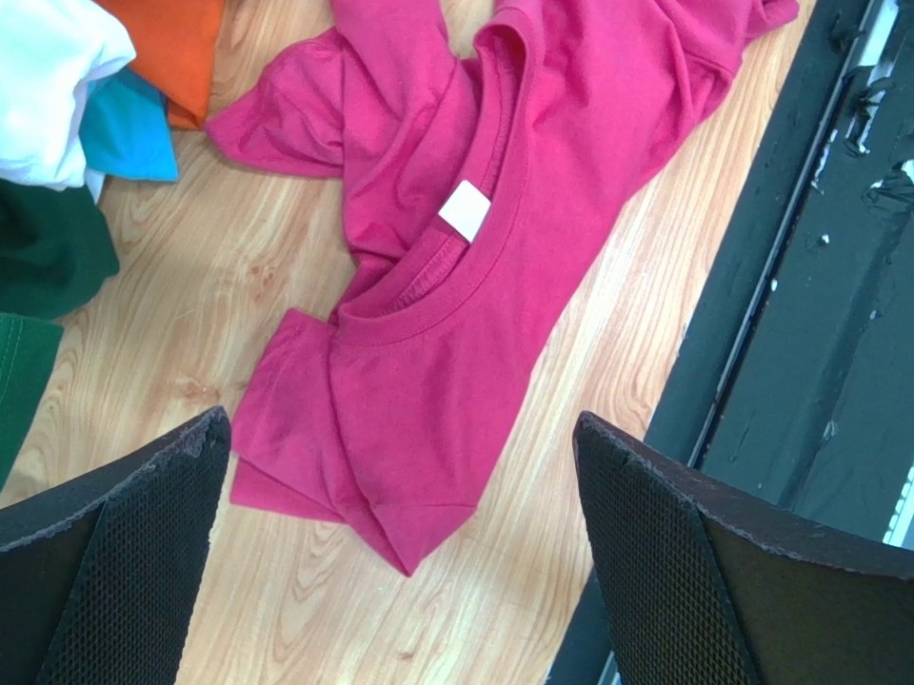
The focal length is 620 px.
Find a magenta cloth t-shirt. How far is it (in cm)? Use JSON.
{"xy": [549, 120], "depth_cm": 37.4}
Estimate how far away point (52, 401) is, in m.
0.425
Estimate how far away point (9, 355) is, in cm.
20.9
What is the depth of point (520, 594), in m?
0.398
